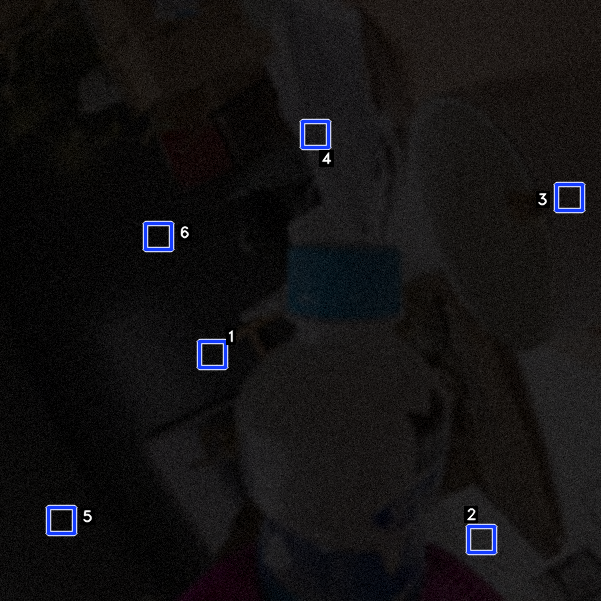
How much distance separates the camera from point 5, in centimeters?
about 200 centimetres

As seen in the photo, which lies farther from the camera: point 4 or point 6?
point 6

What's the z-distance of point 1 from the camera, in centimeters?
about 242 centimetres

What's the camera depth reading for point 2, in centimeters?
about 70 centimetres

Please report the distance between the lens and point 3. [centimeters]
about 8 centimetres

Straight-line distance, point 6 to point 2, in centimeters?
about 225 centimetres

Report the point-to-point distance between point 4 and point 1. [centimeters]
about 194 centimetres

